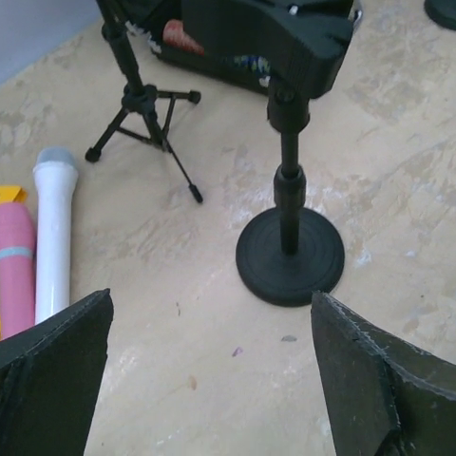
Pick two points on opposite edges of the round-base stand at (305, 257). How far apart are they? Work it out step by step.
Real span ≈ 10.8 cm
Opposite edges: (237, 257), (344, 257)
Span in pixels = 344 - 237 = 107 px
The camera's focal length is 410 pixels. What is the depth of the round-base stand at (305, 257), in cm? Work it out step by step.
Depth = focal length × real span / span in pixels = 410 × 10.8 / 107 = 41.4 cm
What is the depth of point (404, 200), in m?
0.437
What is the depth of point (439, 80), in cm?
51.1
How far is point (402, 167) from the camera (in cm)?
45.7
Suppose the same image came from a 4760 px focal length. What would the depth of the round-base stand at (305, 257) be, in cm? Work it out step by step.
Depth = focal length × real span / span in pixels = 4760 × 10.8 / 107 = 480.4 cm
